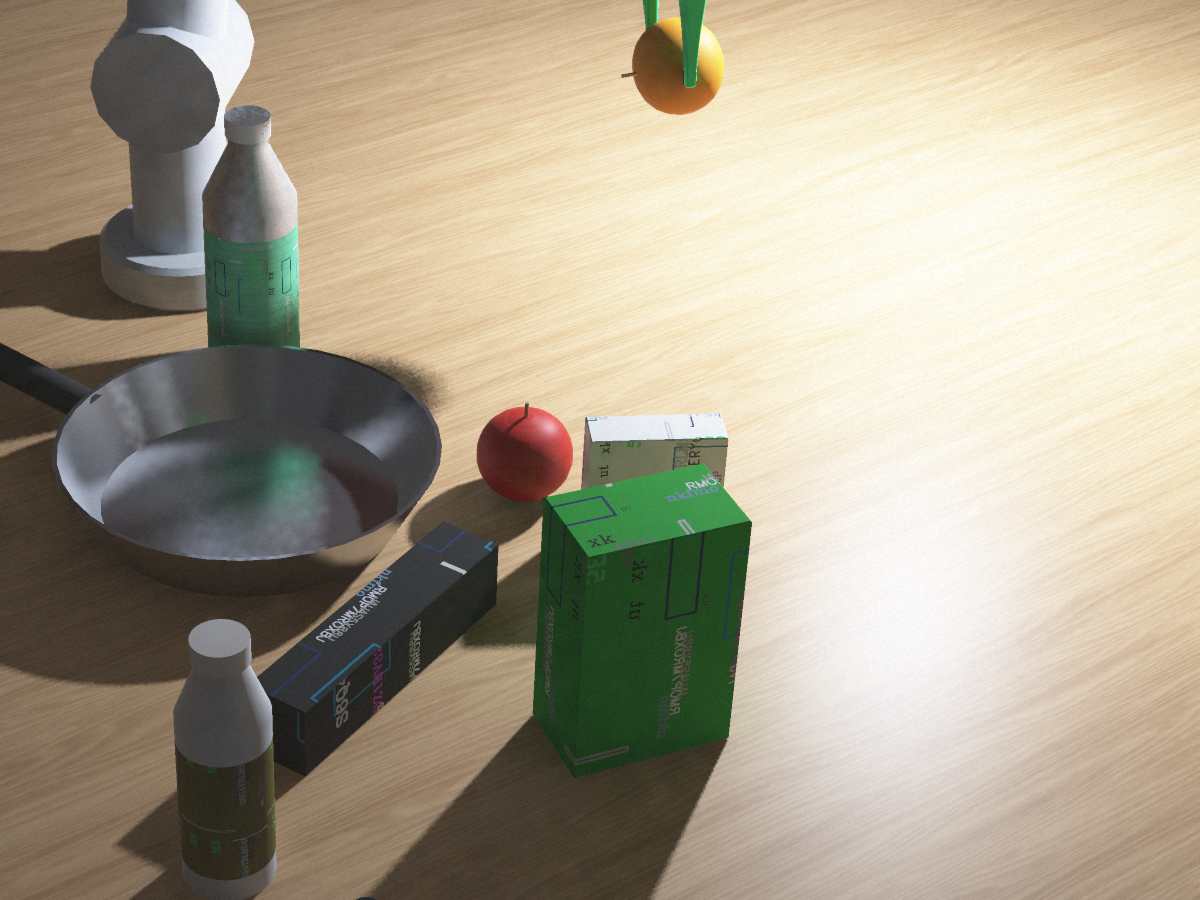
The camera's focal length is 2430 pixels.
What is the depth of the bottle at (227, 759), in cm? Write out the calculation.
Physical size ≈ 4.8 cm
Opposite edges: (176, 762), (273, 757)
Apparent size = √((273 − 176)² + (762 − 757)²) = 97 px
Depth = focal length × physical size / apparent size = 2430 × 4.8 / 97 = 120.2 cm
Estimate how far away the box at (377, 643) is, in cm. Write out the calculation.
Physical size ≈ 6.0 cm
Opposite edges: (343, 605), (411, 680)
Apparent size = √((411 − 343)² + (680 − 605)²) = 101 px
Depth = focal length × physical size / apparent size = 2430 × 6.0 / 101 = 144.4 cm
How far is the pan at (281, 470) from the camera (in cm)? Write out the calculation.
Physical size ≈ 23.4 cm
Opposite edges: (53, 469), (436, 471)
Apparent size = √((436 − 53)² + (471 − 469)²) = 383 px
Depth = focal length × physical size / apparent size = 2430 × 23.4 / 383 = 148.5 cm
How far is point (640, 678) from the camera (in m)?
1.317
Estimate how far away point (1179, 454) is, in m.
1.641
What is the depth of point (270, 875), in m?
1.256
